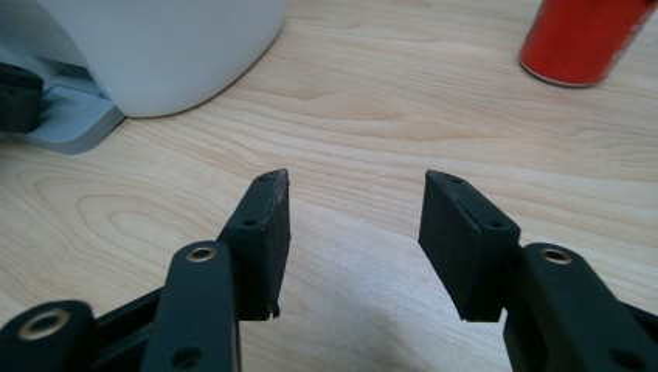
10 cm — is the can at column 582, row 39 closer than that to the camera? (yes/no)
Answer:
No
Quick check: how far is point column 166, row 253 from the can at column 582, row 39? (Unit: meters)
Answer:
0.251 m
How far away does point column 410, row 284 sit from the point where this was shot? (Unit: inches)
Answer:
5.3 in
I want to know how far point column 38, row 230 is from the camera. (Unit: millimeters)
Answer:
154 mm
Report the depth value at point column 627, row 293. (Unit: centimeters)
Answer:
13.2 cm
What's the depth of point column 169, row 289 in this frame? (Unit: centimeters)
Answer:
5.9 cm
